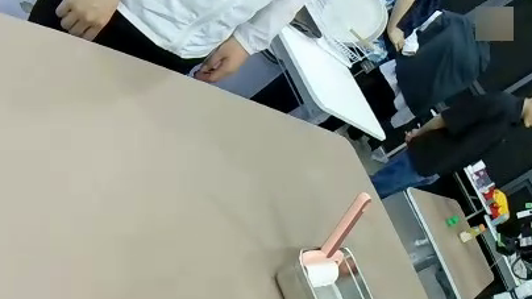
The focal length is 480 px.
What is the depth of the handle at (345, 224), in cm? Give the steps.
Real size ~ 10.9 cm
Endpoints: (325, 254), (367, 193)
Size in pixels = sqrt((367 - 325)**2 + (254 - 193)**2) = 74 px
Depth = focal length * real size / size in pixels = 480 * 10.9 / 74 = 70.7 cm
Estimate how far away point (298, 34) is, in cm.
153.3
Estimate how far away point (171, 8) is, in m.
0.743
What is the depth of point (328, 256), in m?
0.703
